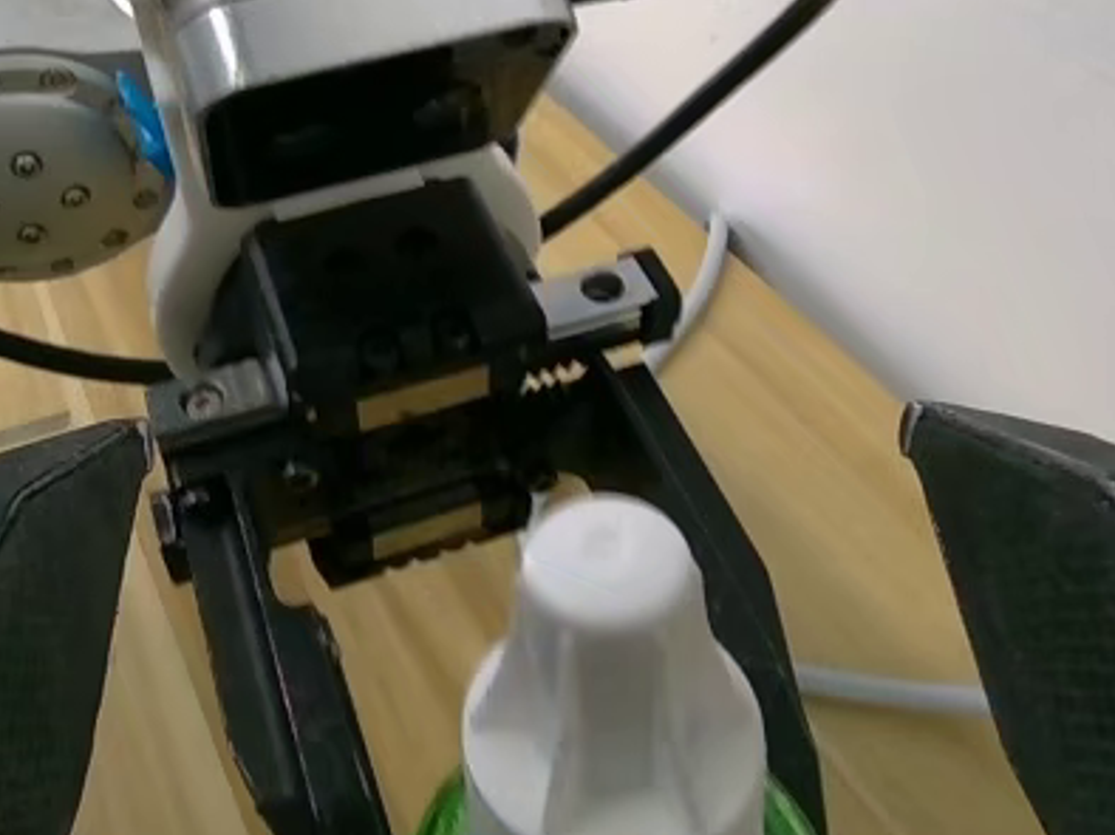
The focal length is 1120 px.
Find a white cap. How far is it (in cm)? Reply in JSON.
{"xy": [615, 759], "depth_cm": 8.9}
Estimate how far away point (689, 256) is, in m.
0.422
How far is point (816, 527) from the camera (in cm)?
32.4
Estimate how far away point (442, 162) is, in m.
0.161
